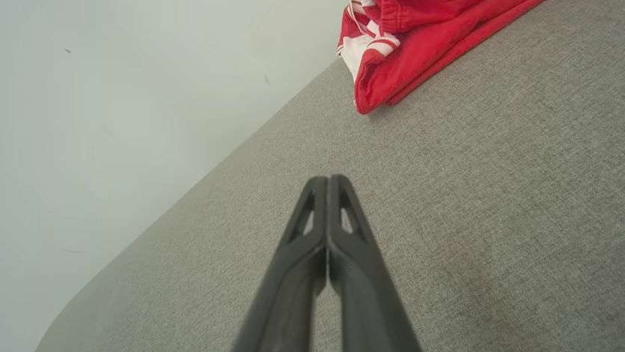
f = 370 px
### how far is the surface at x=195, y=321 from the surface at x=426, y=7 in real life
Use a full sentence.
The actual distance between the surface at x=426, y=7 and the surface at x=195, y=321 is close to 27.2 cm.

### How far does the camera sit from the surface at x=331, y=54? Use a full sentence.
The surface at x=331, y=54 sits 54.7 cm from the camera.

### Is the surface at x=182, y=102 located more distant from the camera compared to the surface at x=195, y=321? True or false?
true

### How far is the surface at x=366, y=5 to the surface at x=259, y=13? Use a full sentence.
A straight line from the surface at x=366, y=5 to the surface at x=259, y=13 would be 25.1 cm long.

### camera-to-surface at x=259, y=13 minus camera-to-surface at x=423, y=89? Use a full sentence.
Depth-wise, the surface at x=259, y=13 exceeds the surface at x=423, y=89 by 26.1 cm.

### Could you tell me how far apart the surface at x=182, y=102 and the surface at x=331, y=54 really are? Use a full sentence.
The straight-line distance between the surface at x=182, y=102 and the surface at x=331, y=54 is 24.0 cm.

